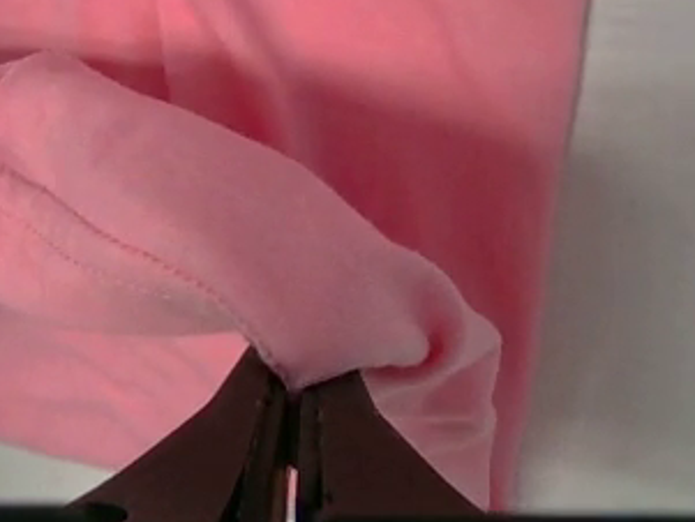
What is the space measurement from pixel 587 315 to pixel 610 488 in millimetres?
53

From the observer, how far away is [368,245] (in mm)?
136

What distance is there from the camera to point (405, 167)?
8.50 inches

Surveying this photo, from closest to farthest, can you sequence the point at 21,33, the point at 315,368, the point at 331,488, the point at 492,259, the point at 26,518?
the point at 26,518 < the point at 331,488 < the point at 315,368 < the point at 492,259 < the point at 21,33

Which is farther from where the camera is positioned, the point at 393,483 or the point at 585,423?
the point at 585,423

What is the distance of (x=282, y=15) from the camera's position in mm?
207

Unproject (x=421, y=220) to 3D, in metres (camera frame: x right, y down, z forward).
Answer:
(0.018, -0.010, 0.221)

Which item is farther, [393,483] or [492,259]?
[492,259]

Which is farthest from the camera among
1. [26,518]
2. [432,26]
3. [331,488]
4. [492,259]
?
[492,259]

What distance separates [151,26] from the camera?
0.747ft

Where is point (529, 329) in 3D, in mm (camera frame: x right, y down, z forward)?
(46, 17, 230)

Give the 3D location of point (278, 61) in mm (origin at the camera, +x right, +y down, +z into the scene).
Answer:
(-16, -47, 212)

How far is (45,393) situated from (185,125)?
0.525 feet

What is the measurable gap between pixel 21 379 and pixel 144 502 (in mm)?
225

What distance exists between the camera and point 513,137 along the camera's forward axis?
0.210 metres

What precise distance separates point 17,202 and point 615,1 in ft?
0.421

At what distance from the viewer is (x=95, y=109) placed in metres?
0.152

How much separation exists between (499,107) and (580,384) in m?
0.077

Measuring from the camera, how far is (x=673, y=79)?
19.5cm

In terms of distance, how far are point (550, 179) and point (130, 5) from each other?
11.4 cm

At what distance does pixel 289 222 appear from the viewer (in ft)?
0.445

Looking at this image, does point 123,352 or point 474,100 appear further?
point 123,352

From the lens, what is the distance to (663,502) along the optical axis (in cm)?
24.1
